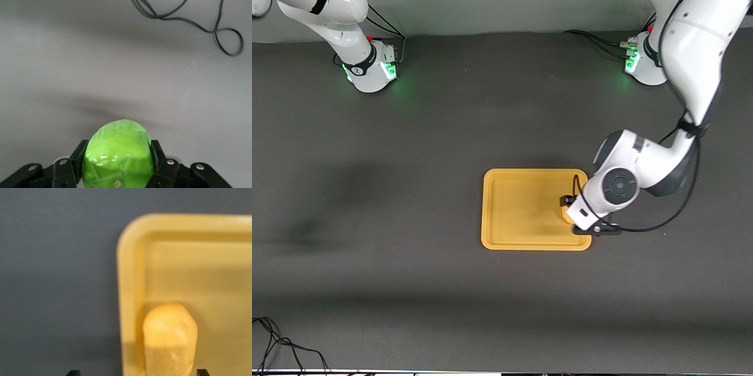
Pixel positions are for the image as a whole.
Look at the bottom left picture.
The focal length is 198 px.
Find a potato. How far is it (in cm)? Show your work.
Location: (169, 342)
Edges: (144, 347), (196, 343)
Size in pixels = sqrt((196 - 144)^2 + (347 - 343)^2) = 52 px
Physical size: about 5.9 cm
Depth = focal length * physical size / size in pixels = 198 * 5.9 / 52 = 22.5 cm
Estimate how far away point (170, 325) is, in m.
0.204
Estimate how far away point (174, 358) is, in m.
0.215
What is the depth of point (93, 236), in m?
0.215
